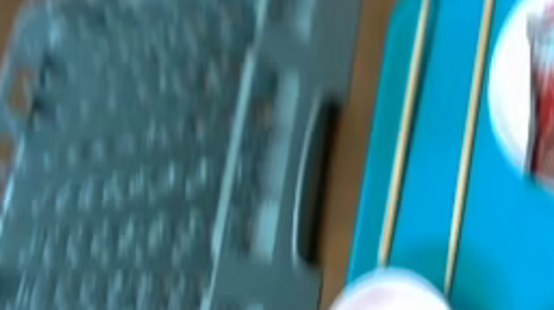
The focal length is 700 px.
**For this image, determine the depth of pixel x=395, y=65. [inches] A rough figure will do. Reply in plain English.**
The camera is separated from pixel x=395, y=65 by 22 inches.

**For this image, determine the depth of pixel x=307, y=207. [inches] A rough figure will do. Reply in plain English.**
The camera is separated from pixel x=307, y=207 by 23 inches.

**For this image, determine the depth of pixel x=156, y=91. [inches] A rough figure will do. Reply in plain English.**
The camera is separated from pixel x=156, y=91 by 31 inches.

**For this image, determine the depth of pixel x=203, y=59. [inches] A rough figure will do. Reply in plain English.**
The camera is separated from pixel x=203, y=59 by 29 inches.

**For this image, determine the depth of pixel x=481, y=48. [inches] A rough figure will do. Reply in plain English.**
The camera is separated from pixel x=481, y=48 by 20 inches.

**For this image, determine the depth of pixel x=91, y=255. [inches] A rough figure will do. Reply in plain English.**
The camera is separated from pixel x=91, y=255 by 31 inches.

